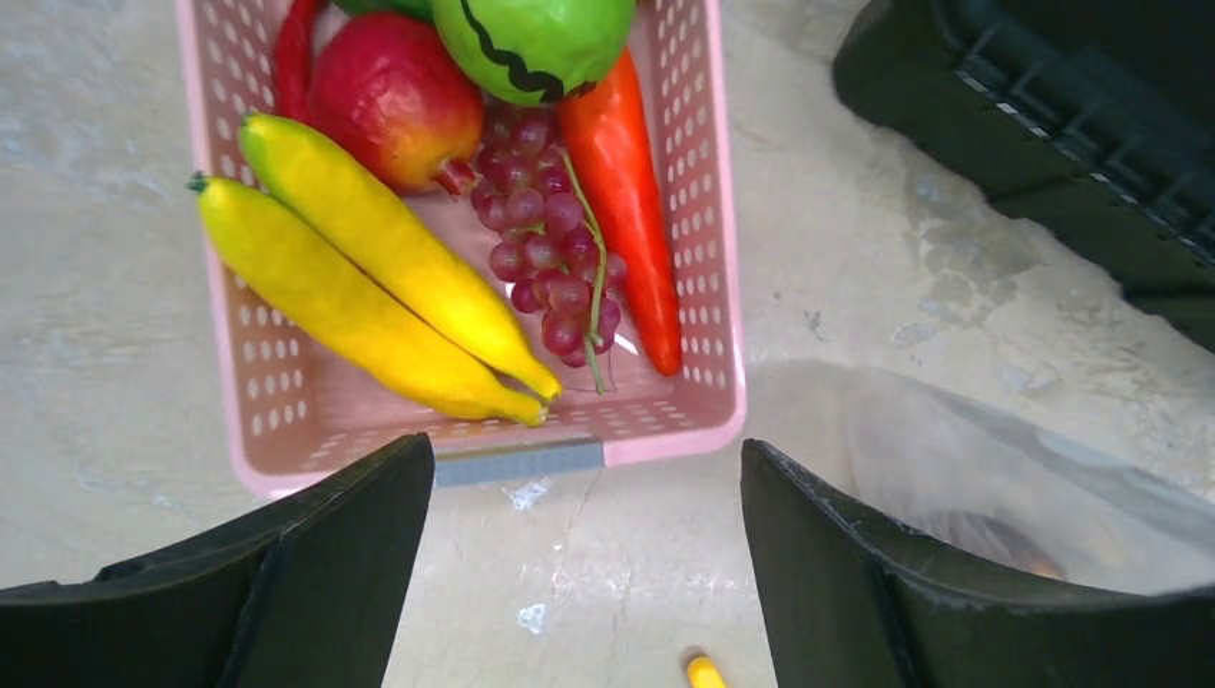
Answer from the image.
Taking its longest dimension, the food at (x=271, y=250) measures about 14.7 cm.
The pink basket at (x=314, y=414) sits 30.7 cm from the camera.
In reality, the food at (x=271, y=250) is 3.4 cm wide.
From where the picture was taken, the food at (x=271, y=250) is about 22.5 cm away.
